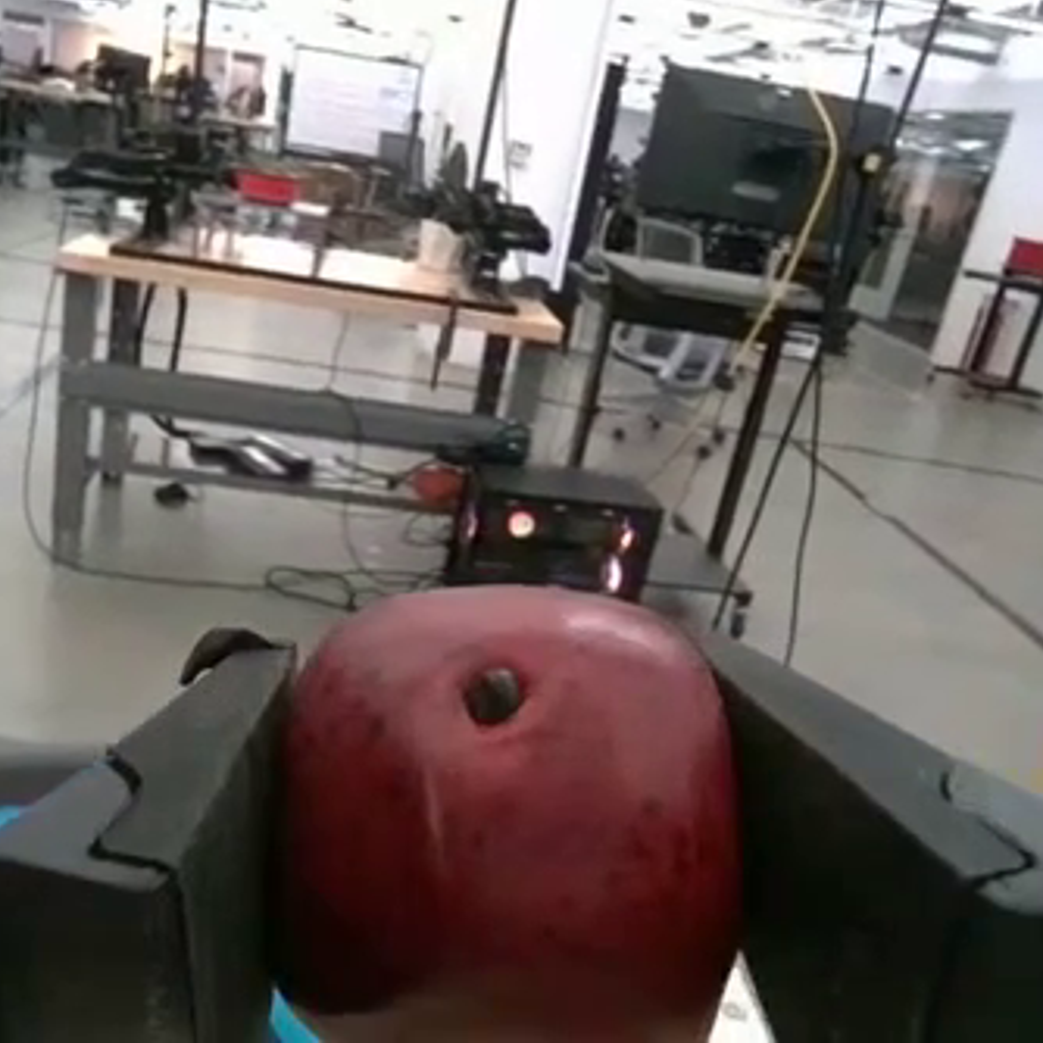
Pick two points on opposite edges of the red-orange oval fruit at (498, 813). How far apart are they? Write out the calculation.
Real size ≈ 3.8 cm
Edges: (282, 813), (735, 813)
Size in the image = 735 − 282 = 453 px
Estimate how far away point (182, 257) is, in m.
2.466
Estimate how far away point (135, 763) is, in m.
0.074
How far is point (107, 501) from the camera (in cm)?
313.3
